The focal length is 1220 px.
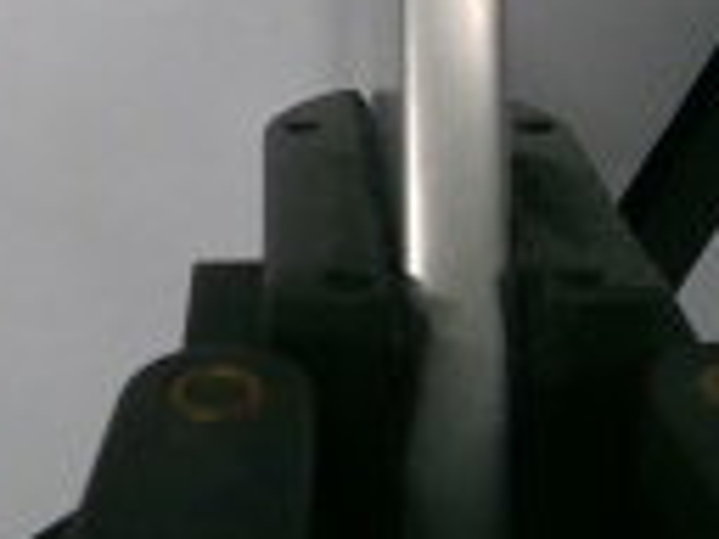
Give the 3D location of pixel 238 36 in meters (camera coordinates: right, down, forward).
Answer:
(-0.024, -0.045, 0.233)

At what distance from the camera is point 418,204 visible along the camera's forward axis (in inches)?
3.27

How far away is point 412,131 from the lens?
0.272 feet

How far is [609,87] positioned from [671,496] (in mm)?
160

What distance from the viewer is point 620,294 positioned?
0.262 ft

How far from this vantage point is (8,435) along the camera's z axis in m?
0.248

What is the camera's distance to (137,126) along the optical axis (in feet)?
0.781

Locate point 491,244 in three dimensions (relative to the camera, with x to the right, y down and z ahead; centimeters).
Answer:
(0.9, -0.2, 8.3)

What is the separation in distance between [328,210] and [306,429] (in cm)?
2.4

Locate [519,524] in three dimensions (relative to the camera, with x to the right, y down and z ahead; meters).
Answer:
(0.010, 0.017, 0.084)

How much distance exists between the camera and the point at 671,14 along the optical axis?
219mm

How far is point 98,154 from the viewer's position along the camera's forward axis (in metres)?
0.240

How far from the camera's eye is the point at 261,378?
74 mm

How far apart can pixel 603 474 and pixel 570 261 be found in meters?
0.014

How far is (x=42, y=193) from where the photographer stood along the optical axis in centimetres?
24.2
